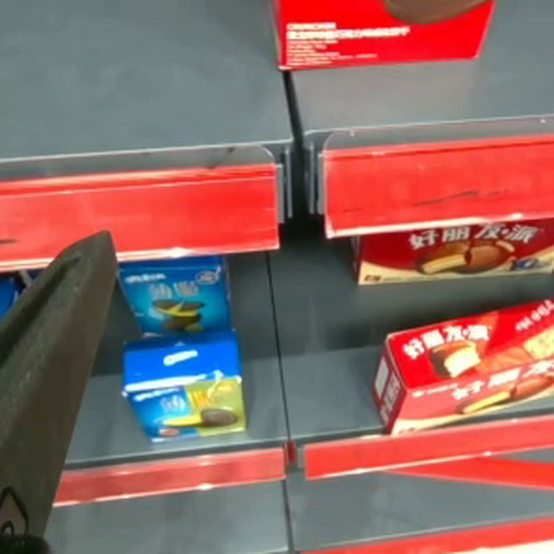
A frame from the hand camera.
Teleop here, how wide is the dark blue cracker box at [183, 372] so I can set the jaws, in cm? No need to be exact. I'd put it at 10 cm.
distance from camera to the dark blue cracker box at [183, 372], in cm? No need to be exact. 53 cm or so.
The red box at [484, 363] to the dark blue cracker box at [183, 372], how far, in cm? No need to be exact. Close to 28 cm.
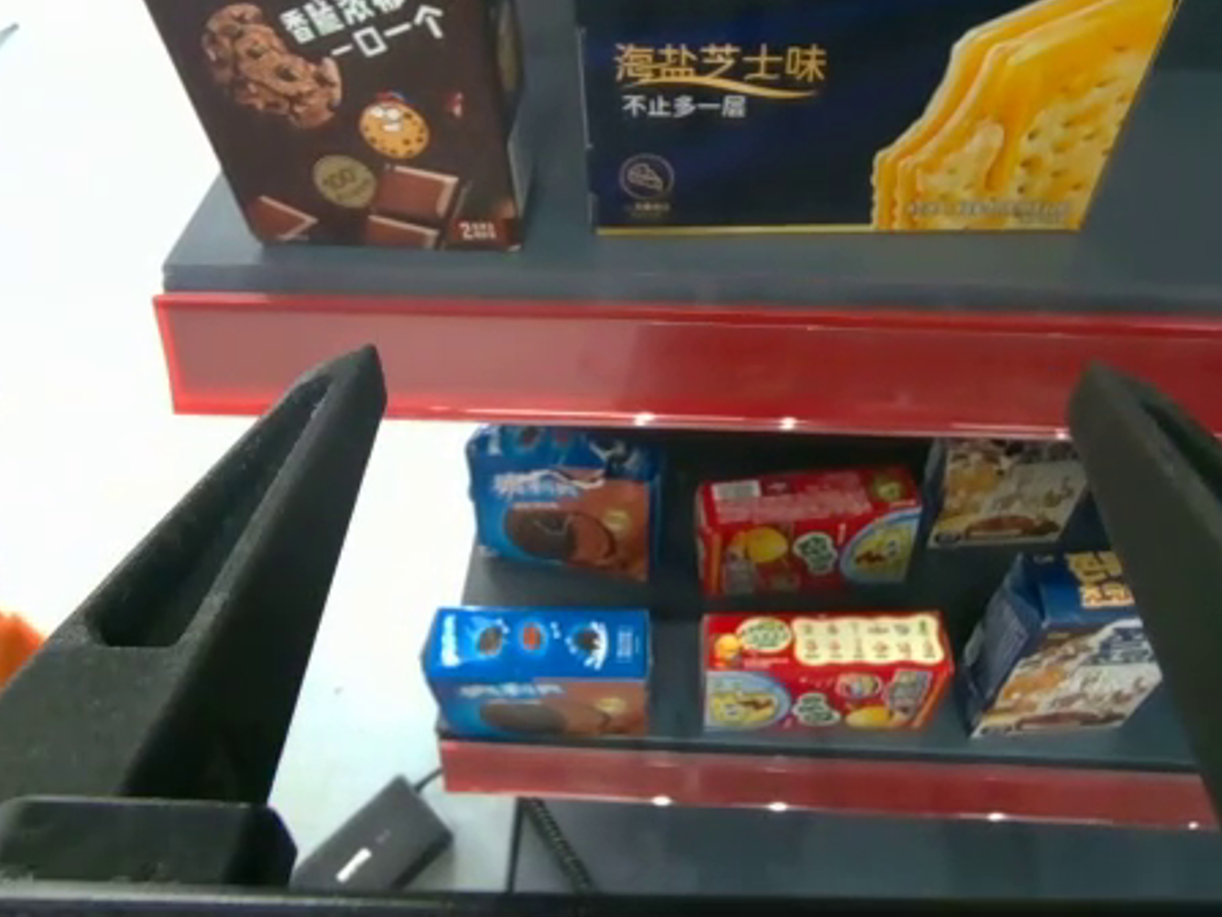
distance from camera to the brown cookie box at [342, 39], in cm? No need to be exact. 24 cm or so.
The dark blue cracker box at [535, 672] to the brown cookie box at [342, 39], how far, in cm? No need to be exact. Close to 39 cm.
